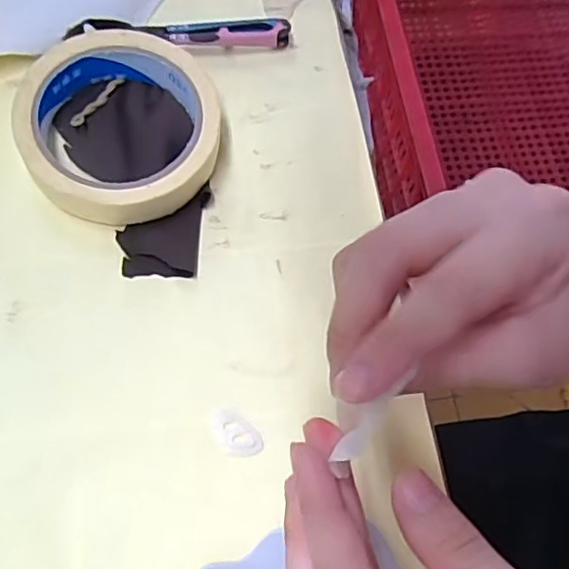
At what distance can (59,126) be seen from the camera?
309mm

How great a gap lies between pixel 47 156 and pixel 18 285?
2.46 inches

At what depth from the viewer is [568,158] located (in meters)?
0.860

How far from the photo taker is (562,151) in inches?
34.00

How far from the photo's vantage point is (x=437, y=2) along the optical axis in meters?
0.955

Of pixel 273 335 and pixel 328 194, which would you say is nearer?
pixel 273 335

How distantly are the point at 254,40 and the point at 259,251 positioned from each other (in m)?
0.128

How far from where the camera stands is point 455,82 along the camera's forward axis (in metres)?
0.892

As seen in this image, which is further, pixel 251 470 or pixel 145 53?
pixel 145 53

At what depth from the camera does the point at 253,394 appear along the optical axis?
270mm

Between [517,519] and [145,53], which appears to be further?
[517,519]

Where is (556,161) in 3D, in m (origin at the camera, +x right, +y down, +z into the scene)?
(0.364, -0.163, 0.855)

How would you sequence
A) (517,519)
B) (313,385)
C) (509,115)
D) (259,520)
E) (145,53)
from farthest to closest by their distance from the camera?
(509,115) → (517,519) → (145,53) → (313,385) → (259,520)

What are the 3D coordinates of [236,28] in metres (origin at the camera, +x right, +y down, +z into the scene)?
(-0.028, -0.143, 0.346)

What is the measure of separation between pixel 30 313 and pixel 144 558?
0.395ft

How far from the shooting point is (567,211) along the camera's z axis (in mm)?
185

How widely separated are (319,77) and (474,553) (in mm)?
267

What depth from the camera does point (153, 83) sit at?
12.77 inches

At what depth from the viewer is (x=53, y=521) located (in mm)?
233

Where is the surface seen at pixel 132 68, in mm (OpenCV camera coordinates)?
(-80, -113, 317)

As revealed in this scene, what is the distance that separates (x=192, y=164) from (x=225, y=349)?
0.089 meters

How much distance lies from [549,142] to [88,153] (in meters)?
0.736

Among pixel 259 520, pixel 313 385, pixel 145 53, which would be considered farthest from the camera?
pixel 145 53
